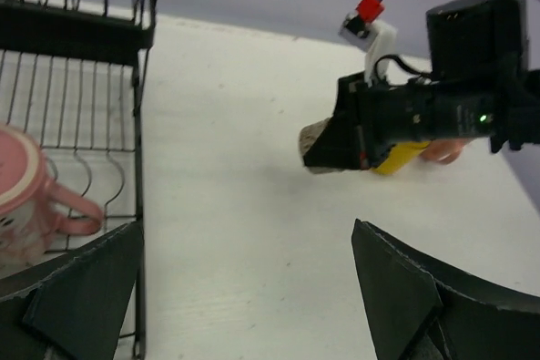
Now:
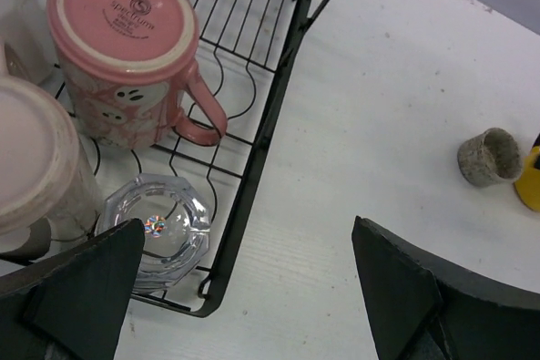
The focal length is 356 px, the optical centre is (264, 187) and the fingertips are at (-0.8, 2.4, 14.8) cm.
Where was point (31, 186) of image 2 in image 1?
out of view
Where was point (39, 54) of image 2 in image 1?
out of view
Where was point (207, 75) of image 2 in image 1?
[75, 175]
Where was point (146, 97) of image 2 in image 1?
[16, 218]
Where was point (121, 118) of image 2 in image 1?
[3, 242]
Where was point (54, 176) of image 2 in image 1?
out of view
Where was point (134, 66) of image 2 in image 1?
out of view
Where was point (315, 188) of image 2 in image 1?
[205, 229]
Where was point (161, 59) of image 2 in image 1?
[18, 186]
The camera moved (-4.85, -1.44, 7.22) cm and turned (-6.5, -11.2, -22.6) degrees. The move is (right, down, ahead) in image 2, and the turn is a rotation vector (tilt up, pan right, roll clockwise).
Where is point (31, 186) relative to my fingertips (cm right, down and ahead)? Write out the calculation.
Match in image 1: out of view, so can't triangulate
Depth by eye ~ 17.0 cm
Right of the camera ~ -11.3 cm
Down from the camera ~ -0.1 cm
Offset = (right, down, depth) - fingertips = (-11.3, -0.1, 17.0) - (-0.8, 2.4, 14.8) = (-10.5, -2.5, 2.2) cm
Is that point where the fingertips would close? no
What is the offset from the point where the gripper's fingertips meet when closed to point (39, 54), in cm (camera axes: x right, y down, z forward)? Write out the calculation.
Match in image 1: out of view, so can't triangulate
Depth by eye ~ 27.0 cm
Right of the camera ~ -17.3 cm
Down from the camera ~ -10.3 cm
Offset = (right, down, depth) - fingertips = (-17.3, -10.3, 27.0) - (-0.8, 2.4, 14.8) = (-16.5, -12.7, 12.2) cm
Is that point where the fingertips would close? no
